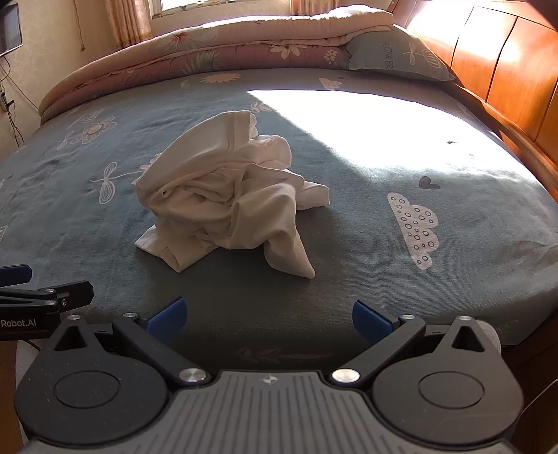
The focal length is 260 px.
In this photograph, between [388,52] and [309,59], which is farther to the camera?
[309,59]

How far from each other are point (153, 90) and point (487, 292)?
1112 mm

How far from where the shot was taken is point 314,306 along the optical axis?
0.255 meters

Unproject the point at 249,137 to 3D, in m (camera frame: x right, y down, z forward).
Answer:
(-0.024, -0.111, 0.266)

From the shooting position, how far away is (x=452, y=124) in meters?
0.534

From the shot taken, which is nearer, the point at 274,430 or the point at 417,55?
the point at 274,430

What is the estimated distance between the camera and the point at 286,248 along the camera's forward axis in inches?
9.09

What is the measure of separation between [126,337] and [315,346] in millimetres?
201

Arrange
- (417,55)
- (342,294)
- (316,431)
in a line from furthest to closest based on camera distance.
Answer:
(417,55), (342,294), (316,431)

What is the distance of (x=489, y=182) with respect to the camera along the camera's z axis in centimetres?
36.7

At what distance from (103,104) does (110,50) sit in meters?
1.903

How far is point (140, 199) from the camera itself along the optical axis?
11.26 inches

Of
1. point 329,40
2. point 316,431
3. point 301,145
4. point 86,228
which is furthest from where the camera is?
point 329,40

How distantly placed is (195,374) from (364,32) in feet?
3.880

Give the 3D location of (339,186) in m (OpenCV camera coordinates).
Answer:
(0.101, -0.079, 0.371)

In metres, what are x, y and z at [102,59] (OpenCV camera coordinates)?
(-0.829, -0.885, 0.830)

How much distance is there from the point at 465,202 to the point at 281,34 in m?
0.930

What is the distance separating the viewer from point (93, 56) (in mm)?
1603

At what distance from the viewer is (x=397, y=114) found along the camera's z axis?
21.74 inches

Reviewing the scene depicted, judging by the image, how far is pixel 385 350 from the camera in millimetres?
67

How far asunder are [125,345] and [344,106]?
66.2 cm

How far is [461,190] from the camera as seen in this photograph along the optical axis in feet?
1.168

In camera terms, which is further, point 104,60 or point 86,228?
point 104,60
